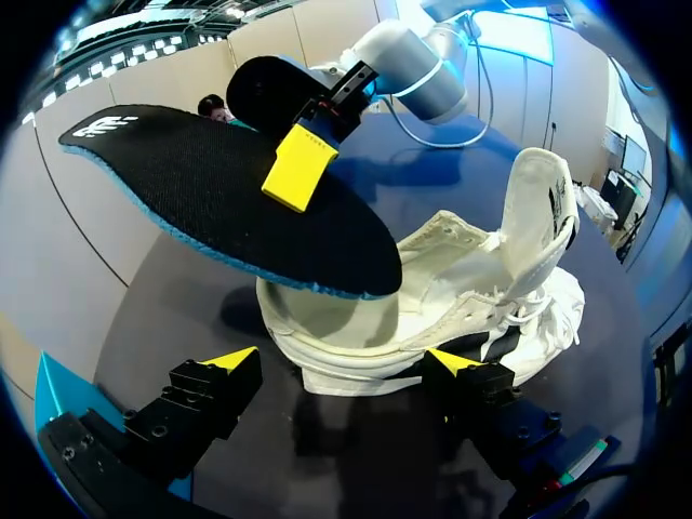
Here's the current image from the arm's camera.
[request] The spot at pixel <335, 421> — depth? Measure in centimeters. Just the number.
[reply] 15.9
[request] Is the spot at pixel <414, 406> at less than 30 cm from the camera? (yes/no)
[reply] yes
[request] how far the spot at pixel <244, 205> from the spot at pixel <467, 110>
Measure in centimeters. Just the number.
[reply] 227.2
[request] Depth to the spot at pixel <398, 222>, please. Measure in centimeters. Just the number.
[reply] 30.6
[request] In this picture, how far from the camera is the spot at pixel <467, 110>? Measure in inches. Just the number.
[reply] 58.3
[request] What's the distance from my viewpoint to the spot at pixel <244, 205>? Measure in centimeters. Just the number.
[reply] 7.5
